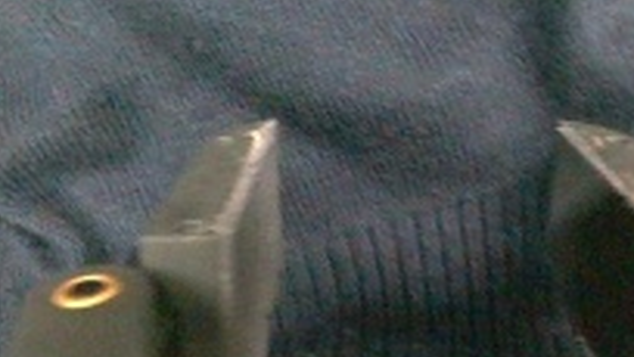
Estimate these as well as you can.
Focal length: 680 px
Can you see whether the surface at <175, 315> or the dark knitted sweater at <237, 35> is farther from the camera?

dark knitted sweater at <237, 35>

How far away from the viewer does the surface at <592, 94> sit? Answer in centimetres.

12.4

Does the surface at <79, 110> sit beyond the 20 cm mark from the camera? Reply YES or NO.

NO

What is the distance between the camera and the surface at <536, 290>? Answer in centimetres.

12.0

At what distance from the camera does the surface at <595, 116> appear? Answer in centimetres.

12.5

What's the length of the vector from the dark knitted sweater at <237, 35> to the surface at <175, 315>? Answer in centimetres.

6.3

